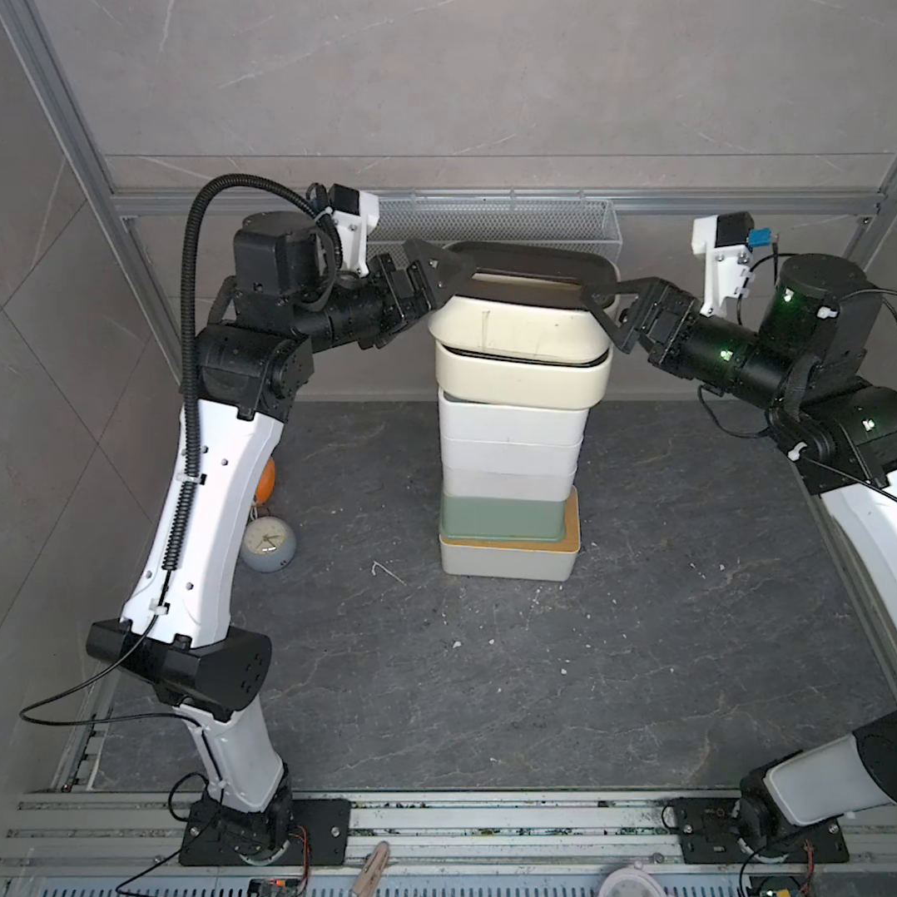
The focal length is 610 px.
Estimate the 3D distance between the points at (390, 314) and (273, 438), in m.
0.16
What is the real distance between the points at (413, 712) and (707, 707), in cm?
41.4
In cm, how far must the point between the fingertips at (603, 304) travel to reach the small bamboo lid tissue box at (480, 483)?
31.4
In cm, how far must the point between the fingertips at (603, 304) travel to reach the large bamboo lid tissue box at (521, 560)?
45.5
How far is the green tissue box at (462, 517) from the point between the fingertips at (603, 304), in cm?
39.6
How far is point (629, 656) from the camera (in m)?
0.90
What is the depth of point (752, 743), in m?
0.82
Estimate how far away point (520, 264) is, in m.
0.65
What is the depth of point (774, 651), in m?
0.91
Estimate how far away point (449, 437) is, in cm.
74.9
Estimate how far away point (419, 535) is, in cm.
103.1
